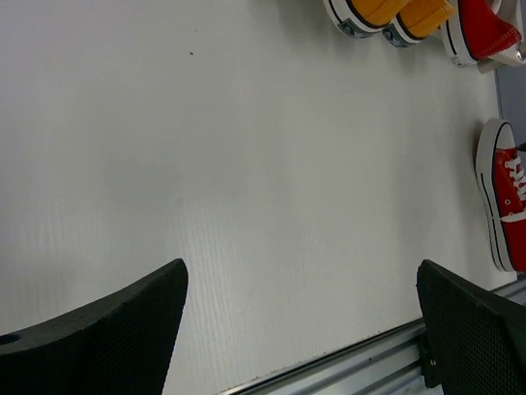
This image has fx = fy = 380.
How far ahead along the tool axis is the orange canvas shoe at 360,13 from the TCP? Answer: 26.5 centimeters
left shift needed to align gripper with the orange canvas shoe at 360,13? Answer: no
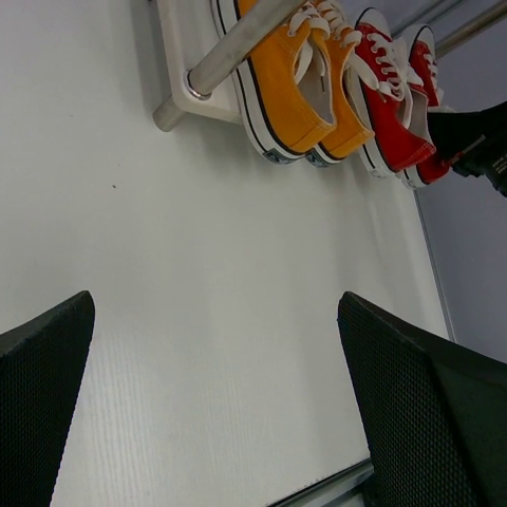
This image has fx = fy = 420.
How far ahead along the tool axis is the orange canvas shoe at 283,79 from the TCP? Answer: 26.7 centimeters
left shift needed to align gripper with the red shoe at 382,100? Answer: no
